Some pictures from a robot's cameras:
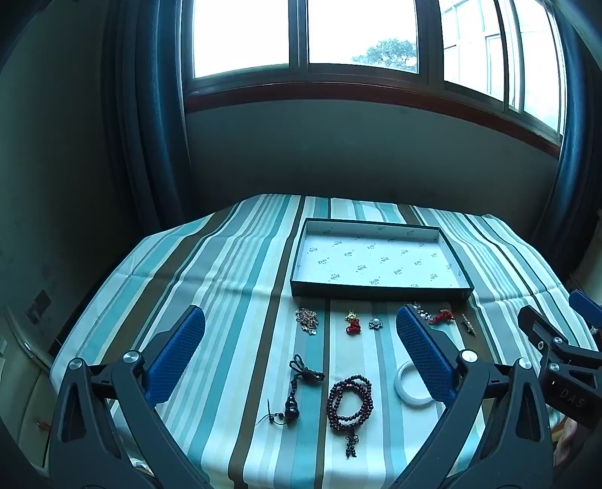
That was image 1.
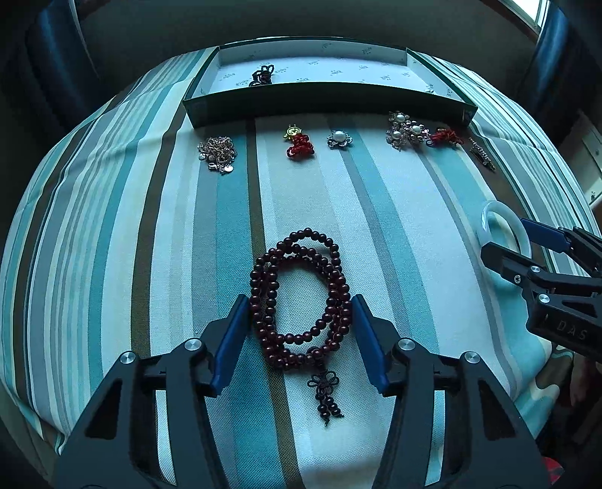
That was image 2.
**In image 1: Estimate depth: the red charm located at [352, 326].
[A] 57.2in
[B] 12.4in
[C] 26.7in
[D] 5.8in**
B

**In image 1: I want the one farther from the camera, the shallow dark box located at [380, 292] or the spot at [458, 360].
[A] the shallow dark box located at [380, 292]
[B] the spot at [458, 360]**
A

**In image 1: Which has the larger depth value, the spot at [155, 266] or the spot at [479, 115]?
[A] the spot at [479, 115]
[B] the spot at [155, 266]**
A

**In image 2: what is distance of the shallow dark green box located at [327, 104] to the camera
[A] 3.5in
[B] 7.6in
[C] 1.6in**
B

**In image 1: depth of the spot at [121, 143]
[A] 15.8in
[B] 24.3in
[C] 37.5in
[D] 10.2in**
B

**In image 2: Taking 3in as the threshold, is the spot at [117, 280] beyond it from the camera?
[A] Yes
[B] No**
A

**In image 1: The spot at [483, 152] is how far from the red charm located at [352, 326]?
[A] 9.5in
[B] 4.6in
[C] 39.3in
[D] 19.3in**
C

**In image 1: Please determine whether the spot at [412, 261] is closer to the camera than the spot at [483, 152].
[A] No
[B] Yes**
B

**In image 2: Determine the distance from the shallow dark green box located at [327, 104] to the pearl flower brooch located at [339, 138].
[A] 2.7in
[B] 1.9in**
B

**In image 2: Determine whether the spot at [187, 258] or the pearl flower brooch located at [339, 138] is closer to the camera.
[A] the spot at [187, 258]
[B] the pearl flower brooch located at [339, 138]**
A

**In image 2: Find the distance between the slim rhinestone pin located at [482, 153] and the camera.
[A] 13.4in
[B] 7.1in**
B

